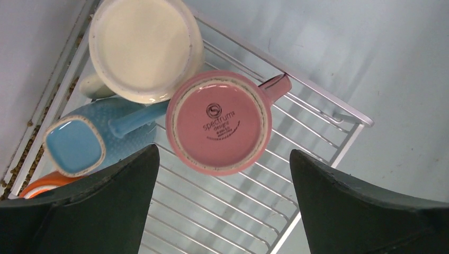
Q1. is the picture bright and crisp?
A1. it's a bit dim and slightly soft, but things are still easy to make out.

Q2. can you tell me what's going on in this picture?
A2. a gripper with two dark fingers is above some upside-down mugs on a wire rack, with a pink one between the fingers.

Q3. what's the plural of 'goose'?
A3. geese

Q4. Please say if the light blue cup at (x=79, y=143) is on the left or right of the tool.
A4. Easy: left.

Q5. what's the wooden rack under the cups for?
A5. it's a metal wire rack, not wooden

